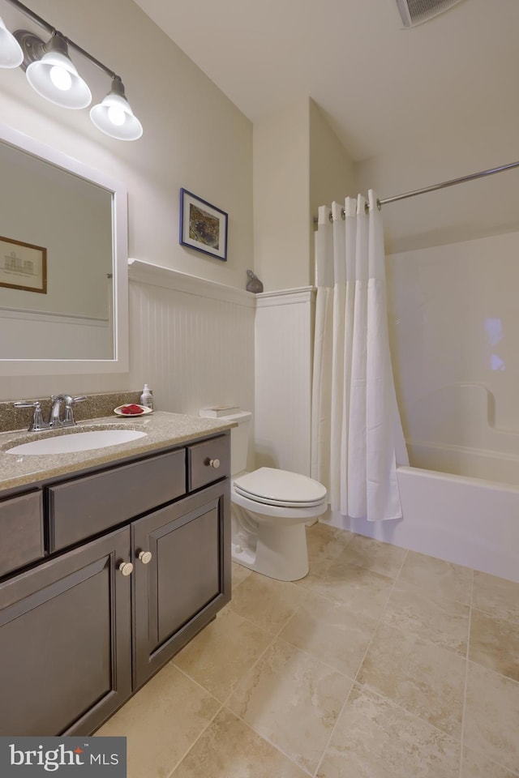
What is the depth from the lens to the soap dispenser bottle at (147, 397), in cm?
144.7
